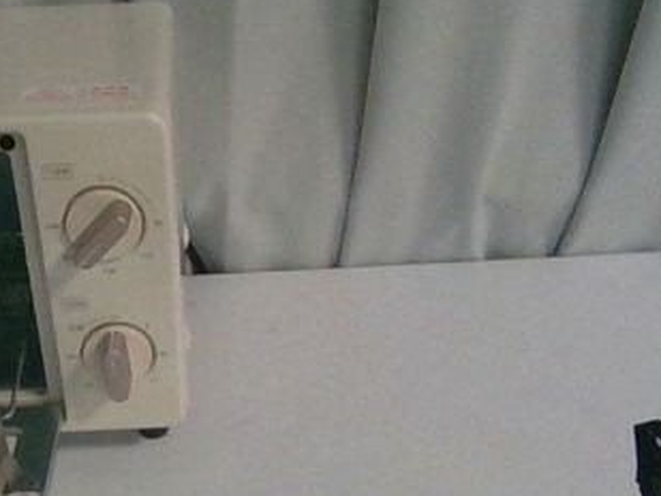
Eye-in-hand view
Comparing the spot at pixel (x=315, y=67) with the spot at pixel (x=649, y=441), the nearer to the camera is the spot at pixel (x=649, y=441).
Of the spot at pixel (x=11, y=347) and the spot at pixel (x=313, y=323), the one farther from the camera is the spot at pixel (x=313, y=323).
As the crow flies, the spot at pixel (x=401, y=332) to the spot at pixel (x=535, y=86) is 18.5 cm.
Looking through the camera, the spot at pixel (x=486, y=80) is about 56.9 cm away.
